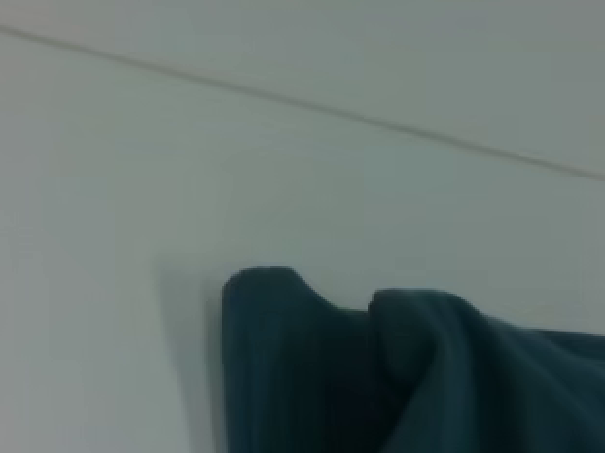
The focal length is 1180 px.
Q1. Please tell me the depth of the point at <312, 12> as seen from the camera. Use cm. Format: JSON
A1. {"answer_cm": 34.1}

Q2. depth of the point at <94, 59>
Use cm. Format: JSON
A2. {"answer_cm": 29.2}

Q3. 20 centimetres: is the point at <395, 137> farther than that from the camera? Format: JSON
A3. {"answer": true}

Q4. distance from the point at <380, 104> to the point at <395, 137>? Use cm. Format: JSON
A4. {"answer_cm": 1.2}

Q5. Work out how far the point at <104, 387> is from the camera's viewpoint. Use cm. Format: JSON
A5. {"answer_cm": 23.1}

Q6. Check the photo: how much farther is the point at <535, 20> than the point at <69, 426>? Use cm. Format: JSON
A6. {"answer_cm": 16.5}

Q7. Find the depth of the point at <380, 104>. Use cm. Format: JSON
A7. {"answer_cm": 32.6}

